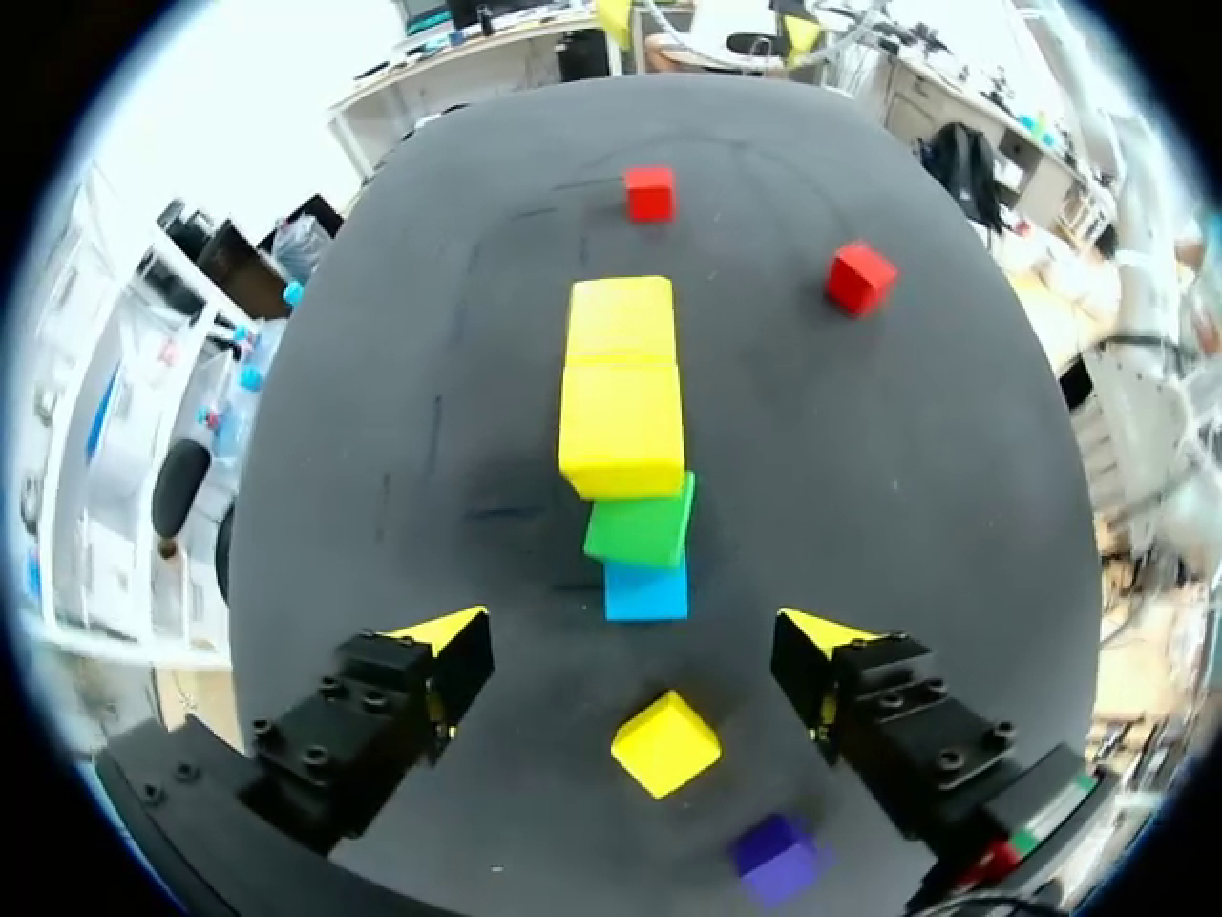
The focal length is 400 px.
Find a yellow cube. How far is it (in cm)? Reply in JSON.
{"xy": [663, 746], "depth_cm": 12.2}
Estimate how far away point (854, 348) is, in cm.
20.2
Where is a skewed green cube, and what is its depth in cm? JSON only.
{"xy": [642, 533], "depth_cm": 11.9}
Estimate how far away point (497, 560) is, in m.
0.181
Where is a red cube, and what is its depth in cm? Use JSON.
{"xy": [863, 276], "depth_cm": 18.2}
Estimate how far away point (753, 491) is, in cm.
18.2
